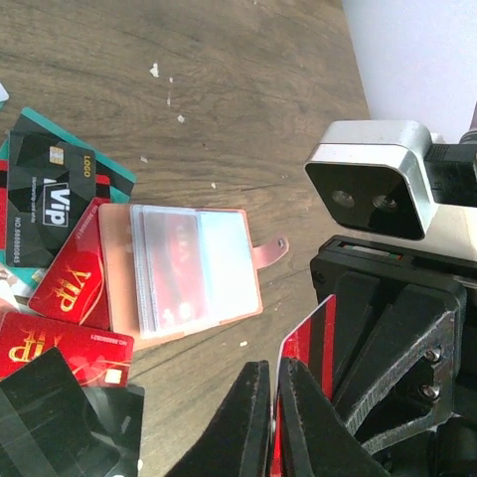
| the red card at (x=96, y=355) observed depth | 250 millimetres. |
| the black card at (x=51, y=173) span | 82 millimetres. |
